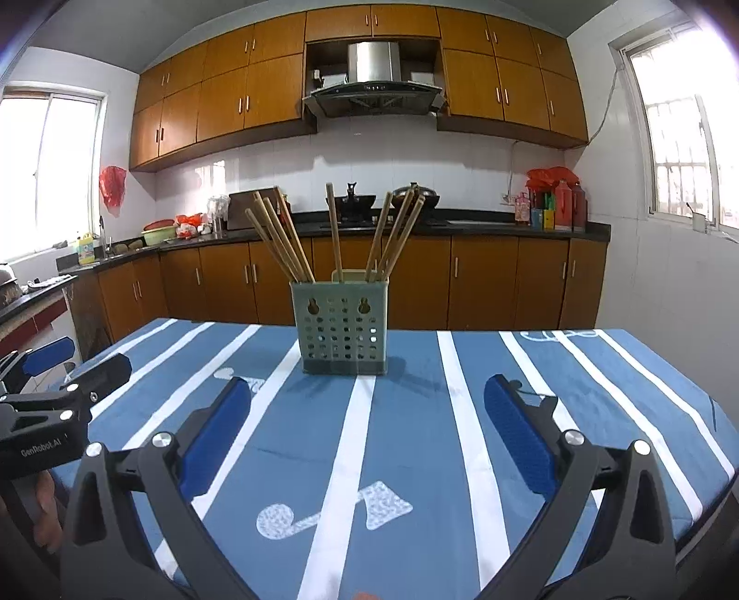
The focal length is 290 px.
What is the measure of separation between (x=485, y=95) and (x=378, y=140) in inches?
32.95

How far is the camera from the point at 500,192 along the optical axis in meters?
1.87

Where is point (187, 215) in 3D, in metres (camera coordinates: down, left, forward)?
(-0.746, 1.571, 2.029)

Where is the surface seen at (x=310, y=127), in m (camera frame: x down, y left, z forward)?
(-1.191, 0.395, 1.655)

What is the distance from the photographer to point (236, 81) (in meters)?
1.36

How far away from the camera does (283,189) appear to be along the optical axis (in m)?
1.95

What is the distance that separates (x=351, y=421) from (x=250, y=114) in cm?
192.4

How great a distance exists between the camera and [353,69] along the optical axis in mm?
1393

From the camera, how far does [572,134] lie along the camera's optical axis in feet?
4.44

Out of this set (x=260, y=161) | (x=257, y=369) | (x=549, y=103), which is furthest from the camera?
(x=260, y=161)

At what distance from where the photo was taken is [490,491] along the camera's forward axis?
7.94 inches

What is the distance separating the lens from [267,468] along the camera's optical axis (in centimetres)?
23.8

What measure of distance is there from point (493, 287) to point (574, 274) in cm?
60.6

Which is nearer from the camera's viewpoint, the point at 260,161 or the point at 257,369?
the point at 257,369

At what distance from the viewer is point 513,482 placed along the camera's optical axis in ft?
0.68

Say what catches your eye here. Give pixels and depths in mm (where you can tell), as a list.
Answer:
- striped tablecloth [416, 439]: 282 mm
- green perforated holder [342, 333]: 393 mm
- chopsticks [296, 240]

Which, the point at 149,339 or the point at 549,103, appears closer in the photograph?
the point at 149,339

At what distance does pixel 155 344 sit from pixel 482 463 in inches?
24.85
